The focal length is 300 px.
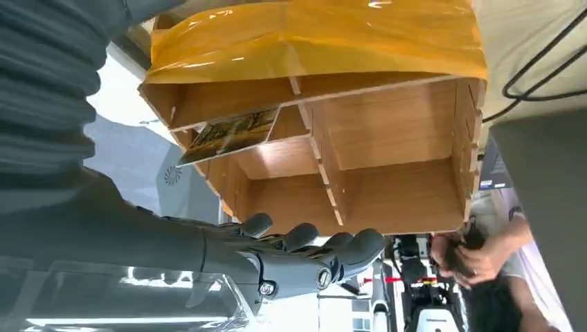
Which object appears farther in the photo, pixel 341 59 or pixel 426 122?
pixel 426 122

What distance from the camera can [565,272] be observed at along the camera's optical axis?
209 millimetres

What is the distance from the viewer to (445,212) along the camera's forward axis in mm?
239

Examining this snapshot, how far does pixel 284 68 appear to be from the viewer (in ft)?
0.53

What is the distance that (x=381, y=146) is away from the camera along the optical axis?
0.25 metres

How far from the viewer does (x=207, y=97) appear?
207 mm

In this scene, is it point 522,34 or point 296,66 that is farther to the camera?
point 522,34

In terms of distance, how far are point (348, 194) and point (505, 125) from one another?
215mm

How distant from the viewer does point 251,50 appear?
169 mm

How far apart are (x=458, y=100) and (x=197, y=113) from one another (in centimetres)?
18.0

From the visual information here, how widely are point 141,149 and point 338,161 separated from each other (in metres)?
2.25

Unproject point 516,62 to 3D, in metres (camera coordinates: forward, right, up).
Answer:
(0.255, 0.191, 0.091)

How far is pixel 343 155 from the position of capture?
26.7cm

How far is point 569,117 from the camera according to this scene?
0.31 m

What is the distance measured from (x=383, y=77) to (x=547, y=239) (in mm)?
194

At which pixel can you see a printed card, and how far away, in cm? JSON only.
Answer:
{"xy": [231, 133], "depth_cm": 17.4}

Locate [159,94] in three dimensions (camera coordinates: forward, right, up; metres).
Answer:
(0.203, -0.091, 0.050)

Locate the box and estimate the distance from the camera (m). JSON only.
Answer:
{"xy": [395, 132], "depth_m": 0.241}
